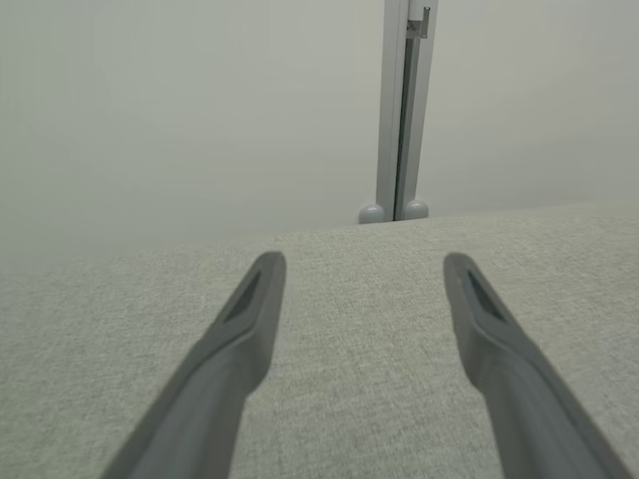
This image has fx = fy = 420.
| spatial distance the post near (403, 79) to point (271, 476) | 0.526 m |
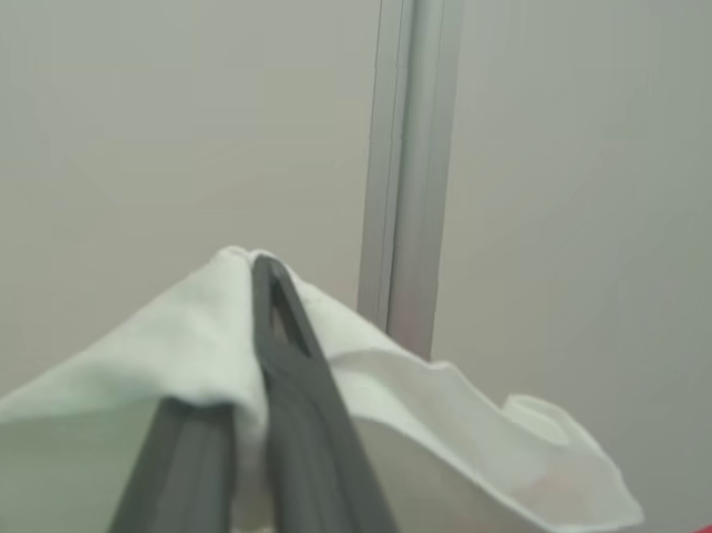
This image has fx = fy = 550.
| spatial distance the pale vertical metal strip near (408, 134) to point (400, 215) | 0.065 m |
